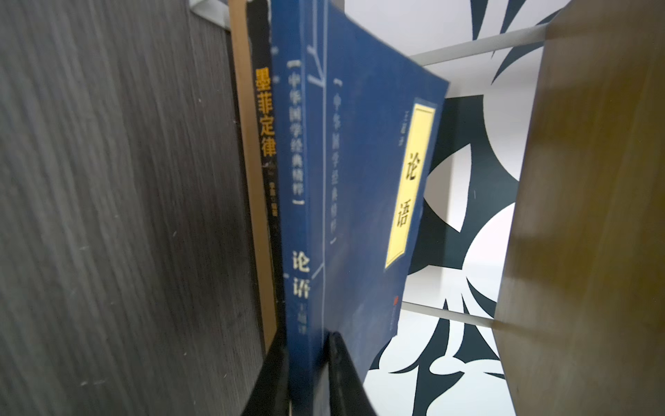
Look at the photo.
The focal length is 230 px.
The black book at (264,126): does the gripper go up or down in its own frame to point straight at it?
up
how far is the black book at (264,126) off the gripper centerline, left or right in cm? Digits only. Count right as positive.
-2.5
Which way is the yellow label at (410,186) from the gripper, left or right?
right
